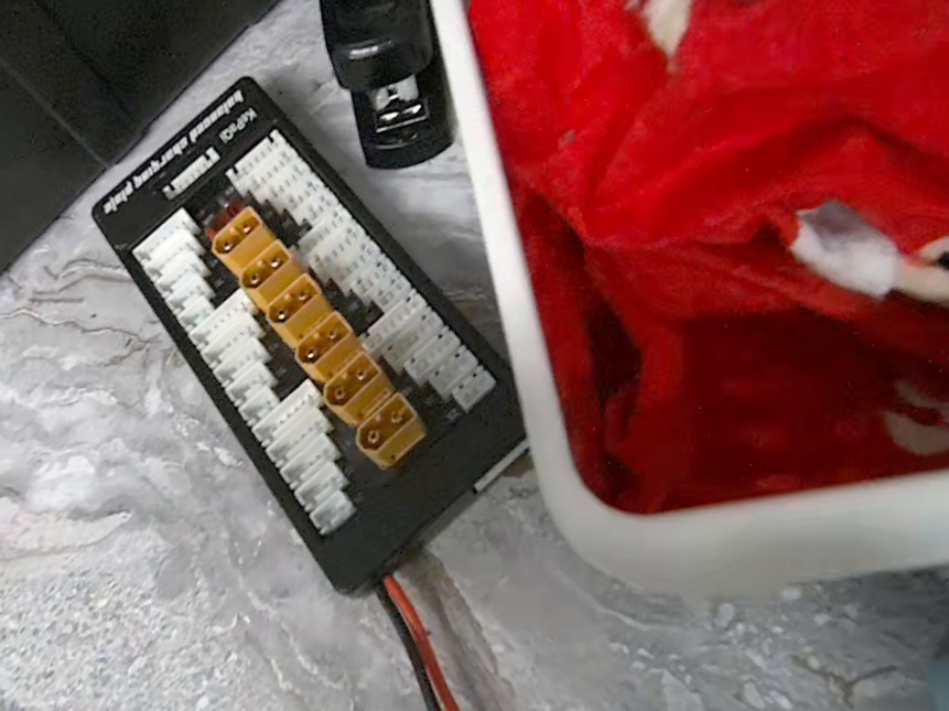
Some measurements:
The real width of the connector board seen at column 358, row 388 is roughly 6.6 cm.
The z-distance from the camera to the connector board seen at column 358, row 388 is 19.1 cm.
